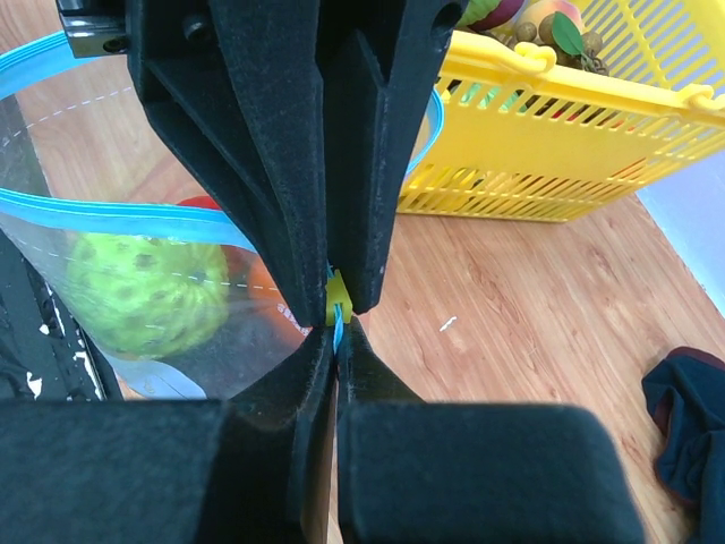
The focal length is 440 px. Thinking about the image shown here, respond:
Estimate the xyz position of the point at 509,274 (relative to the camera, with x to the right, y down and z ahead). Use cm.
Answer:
(17.3, 0.6, 50.8)

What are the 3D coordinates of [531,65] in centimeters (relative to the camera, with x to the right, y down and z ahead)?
(10.1, -11.9, 25.5)

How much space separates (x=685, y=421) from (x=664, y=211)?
1.041 ft

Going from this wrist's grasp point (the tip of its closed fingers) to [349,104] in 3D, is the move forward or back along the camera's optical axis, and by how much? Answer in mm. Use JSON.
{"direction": "back", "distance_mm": 45}

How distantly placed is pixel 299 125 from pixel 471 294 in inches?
16.45

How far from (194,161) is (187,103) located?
0.02 m

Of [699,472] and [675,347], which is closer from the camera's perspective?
[699,472]

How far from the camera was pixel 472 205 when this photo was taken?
1.570 ft

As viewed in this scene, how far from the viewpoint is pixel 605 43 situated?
0.53m

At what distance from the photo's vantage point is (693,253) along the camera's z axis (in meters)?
0.63

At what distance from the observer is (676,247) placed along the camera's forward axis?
636 millimetres

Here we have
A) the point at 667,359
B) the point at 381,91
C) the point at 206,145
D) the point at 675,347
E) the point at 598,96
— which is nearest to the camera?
the point at 381,91

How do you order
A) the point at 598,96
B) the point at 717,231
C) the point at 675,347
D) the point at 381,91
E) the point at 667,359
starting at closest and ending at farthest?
1. the point at 381,91
2. the point at 598,96
3. the point at 667,359
4. the point at 675,347
5. the point at 717,231

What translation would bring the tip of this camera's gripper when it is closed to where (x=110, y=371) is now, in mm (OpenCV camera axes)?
(-186, 59, 189)

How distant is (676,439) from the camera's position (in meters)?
0.46

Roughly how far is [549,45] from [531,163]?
0.500 feet

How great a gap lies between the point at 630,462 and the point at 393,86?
52.2 centimetres

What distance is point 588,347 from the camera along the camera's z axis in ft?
1.66

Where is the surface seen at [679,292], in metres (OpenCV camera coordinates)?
(0.438, 0.032, 0.596)

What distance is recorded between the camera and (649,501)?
0.45 meters

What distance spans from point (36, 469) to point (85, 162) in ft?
1.45

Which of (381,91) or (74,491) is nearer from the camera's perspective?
(74,491)

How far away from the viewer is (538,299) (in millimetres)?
508

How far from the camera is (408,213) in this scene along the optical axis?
1.614 ft

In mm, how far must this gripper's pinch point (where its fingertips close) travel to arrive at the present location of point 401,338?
289

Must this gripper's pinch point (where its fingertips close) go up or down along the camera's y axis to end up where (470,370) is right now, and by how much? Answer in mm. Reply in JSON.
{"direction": "down", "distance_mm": 81}

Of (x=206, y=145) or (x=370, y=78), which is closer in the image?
(x=370, y=78)
